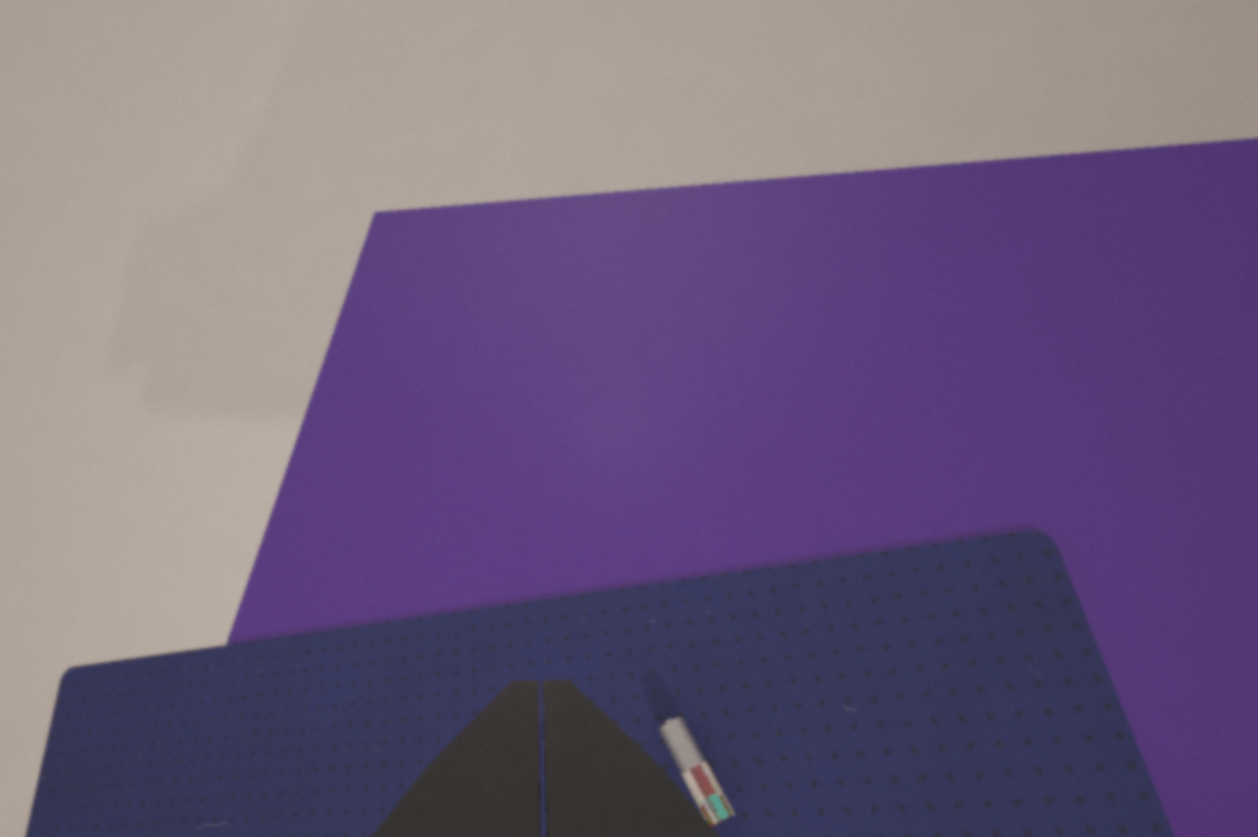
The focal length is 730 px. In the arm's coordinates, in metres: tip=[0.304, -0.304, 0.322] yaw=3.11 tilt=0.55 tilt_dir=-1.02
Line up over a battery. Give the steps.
Battery: pixel (696, 770)
Spot straight below the gripper: (706, 744)
Offset right in the picture ≈ -0.005 m
Offset up in the picture ≈ -0.013 m
Picture right, in the arm's axes = (cos(yaw), sin(yaw)) = (cos(3.11), sin(3.11)) = (-1.000, 0.032)
Picture up, in the arm's axes = (-sin(yaw), cos(yaw)) = (-0.032, -1.000)
Move = offset right * picture right + offset up * picture up = -0.005 * (-1.000, 0.032) + (-0.013) * (-0.032, -1.000) = (0.005, 0.013) m
New position = tip + move = (0.304, -0.304) + (0.005, 0.013) = (0.309, -0.291) m
Distance to move = sqrt(0.005^2 + 0.013^2) = 0.014 m
Already lined up (within 0.02 m)? 0.014 < 0.02, so yes
